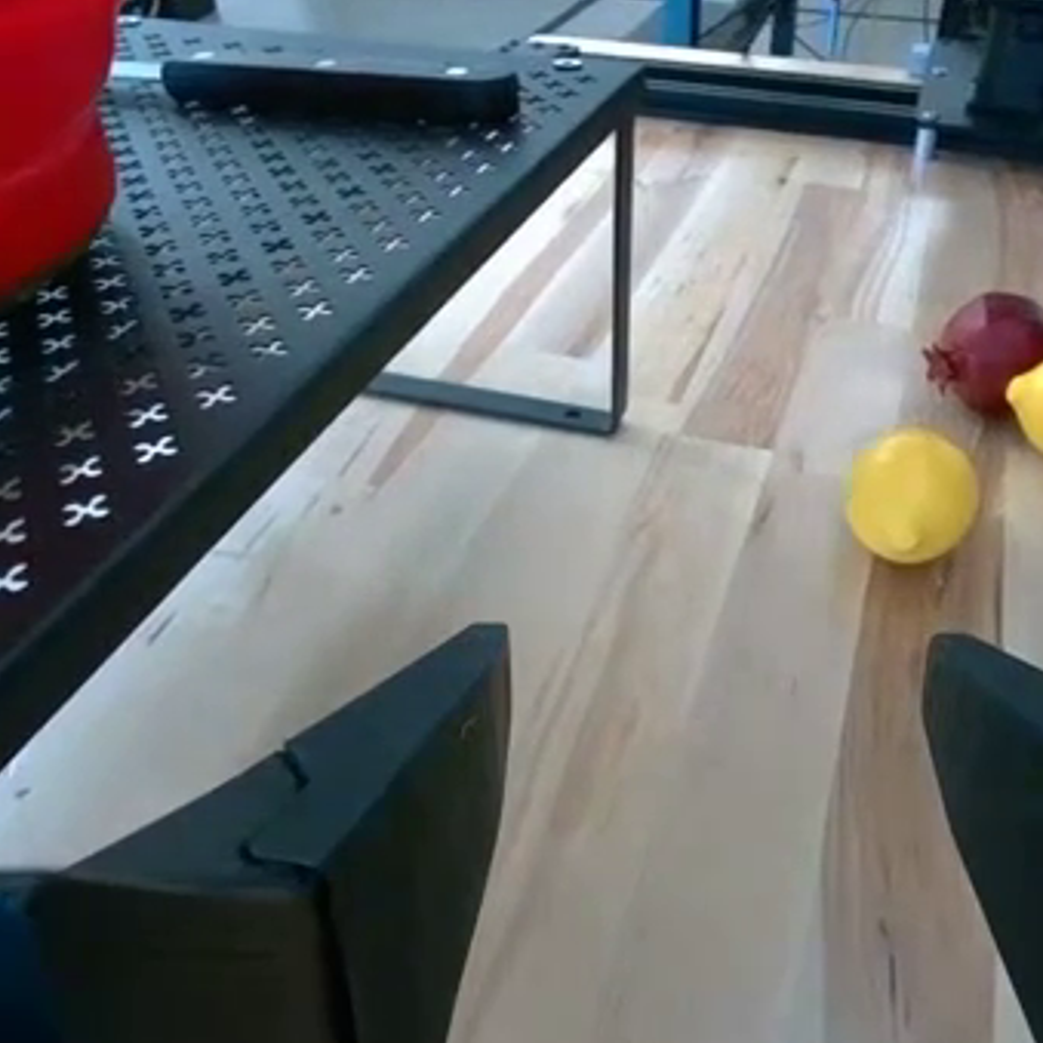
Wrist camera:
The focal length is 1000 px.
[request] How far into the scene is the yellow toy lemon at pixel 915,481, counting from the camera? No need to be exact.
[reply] About 32 cm.
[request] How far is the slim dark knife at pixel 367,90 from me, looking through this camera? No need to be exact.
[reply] About 28 cm.
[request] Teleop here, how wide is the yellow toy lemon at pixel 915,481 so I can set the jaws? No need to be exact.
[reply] About 4 cm.
